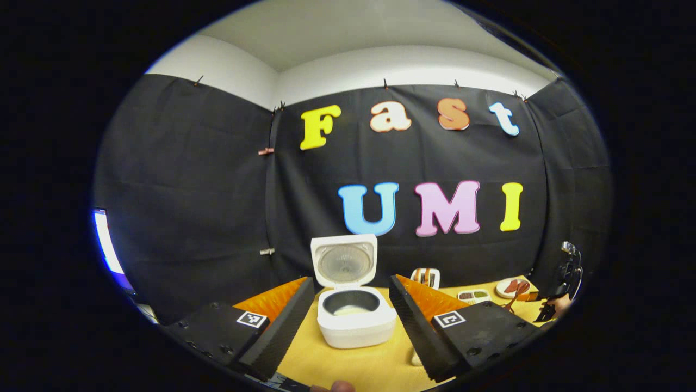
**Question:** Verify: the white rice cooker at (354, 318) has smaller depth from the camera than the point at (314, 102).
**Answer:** Yes.

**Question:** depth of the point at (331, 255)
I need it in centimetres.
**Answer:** That's 58.4 cm.

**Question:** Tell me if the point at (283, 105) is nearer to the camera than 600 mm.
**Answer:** No.

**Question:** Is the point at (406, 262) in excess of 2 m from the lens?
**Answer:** No.

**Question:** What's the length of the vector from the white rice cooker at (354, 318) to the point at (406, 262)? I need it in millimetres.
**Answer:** Just about 551 mm.

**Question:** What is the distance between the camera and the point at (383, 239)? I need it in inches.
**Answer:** 34.4 in or so.

